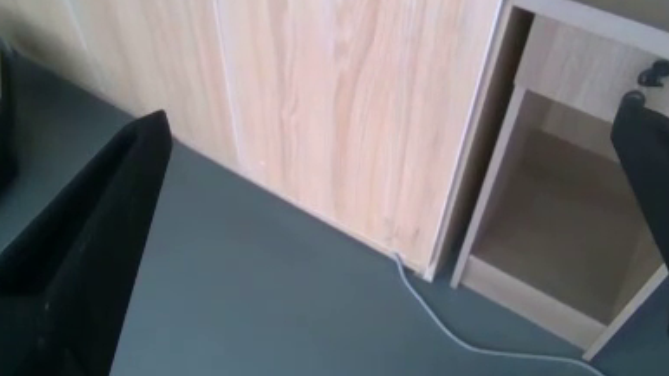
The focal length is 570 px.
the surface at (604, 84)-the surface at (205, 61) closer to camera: The surface at (604, 84).
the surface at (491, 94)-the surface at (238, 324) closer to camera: The surface at (491, 94).
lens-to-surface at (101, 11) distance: 99.1 centimetres.
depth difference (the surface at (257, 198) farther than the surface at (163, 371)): 19.5 centimetres.
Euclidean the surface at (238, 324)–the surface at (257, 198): 26.6 centimetres.
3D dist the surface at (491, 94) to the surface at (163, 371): 69.9 centimetres.
